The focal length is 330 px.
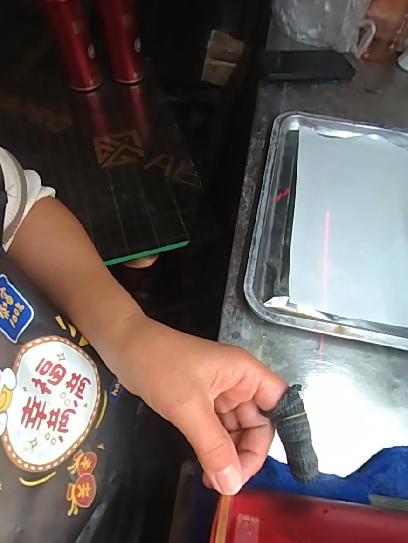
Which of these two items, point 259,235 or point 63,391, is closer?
point 63,391

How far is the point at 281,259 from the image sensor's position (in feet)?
1.258

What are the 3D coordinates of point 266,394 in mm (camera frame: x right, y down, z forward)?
(40, 79, 205)

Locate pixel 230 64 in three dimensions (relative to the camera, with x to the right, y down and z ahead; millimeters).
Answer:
(63, -484, 818)

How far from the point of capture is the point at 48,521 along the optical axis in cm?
20.3

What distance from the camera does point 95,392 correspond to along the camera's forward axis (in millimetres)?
257

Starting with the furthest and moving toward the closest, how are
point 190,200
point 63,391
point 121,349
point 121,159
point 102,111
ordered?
1. point 102,111
2. point 121,159
3. point 190,200
4. point 63,391
5. point 121,349

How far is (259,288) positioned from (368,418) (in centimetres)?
16.3

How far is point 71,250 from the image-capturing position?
11.31 inches

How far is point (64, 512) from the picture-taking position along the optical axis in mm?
212

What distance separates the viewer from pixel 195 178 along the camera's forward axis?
63.9cm

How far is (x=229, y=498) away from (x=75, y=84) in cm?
93.0

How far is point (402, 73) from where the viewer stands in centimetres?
62.2

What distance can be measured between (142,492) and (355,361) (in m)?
0.241

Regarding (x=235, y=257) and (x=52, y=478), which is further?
(x=235, y=257)

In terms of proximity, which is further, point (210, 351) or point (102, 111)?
point (102, 111)

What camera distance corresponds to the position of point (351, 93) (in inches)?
22.91

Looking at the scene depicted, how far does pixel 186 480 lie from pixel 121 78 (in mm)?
894

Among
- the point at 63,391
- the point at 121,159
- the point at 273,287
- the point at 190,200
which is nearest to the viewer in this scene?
the point at 63,391

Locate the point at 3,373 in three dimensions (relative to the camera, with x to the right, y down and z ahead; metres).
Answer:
(-0.117, 0.061, 0.191)

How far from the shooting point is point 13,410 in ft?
0.637

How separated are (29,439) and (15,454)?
12 mm

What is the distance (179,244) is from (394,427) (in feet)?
1.310
